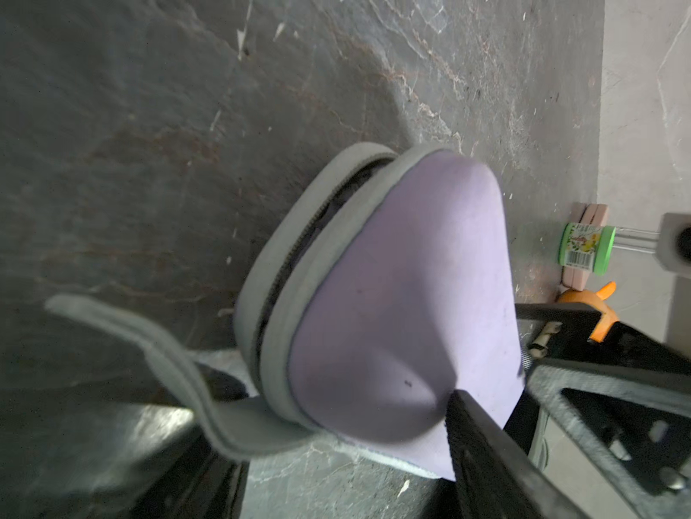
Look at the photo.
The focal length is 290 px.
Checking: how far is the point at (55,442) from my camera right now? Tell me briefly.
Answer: It's roughly 2.6 inches from the lens.
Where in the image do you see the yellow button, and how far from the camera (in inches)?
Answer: I don't see the yellow button anywhere in the frame.
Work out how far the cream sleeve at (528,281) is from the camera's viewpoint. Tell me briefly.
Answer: I can't spot any cream sleeve.
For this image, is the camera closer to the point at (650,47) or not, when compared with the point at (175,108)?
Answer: no
